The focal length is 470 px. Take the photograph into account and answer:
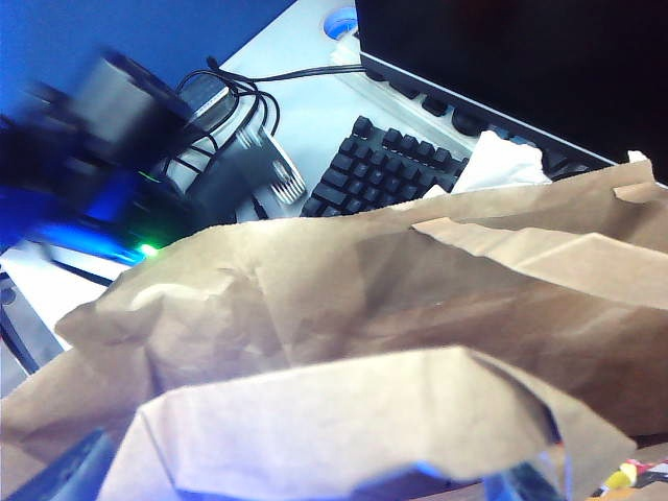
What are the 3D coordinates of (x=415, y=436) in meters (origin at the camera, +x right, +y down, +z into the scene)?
(0.014, 0.034, 0.086)

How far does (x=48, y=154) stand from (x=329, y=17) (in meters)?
0.496

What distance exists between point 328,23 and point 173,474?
65.7cm

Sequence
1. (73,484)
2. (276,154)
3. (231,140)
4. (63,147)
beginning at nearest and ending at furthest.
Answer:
(73,484) → (63,147) → (276,154) → (231,140)

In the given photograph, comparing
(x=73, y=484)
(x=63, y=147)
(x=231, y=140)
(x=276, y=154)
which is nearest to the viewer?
(x=73, y=484)

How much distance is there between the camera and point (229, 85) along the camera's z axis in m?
0.591

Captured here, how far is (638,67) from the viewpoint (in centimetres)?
28.7

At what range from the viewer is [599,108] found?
329 millimetres

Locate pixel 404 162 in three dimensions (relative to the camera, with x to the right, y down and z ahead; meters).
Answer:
(0.069, -0.093, 0.509)

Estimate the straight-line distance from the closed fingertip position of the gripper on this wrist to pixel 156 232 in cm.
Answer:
24.6

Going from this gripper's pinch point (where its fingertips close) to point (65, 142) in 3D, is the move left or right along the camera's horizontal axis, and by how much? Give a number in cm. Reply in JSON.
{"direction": "left", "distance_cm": 14.0}

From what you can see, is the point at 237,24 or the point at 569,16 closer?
the point at 569,16

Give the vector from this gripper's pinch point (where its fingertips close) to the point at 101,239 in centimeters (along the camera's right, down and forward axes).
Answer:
(-13.8, -4.3, 19.8)

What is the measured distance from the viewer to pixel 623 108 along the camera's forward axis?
1.042 feet

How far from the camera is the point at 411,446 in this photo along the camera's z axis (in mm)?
85

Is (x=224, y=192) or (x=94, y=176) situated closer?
(x=94, y=176)

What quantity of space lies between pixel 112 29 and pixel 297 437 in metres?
0.539

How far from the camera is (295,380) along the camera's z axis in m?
0.093

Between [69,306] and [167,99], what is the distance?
0.366m

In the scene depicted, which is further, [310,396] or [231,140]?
[231,140]

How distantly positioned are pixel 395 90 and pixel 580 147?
244mm

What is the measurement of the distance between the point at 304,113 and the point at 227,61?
0.142 meters

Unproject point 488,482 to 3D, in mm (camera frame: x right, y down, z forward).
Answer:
(26, 41, 84)

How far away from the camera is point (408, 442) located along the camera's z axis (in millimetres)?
86

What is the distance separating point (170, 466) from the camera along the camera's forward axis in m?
0.092

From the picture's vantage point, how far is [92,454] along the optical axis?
87mm
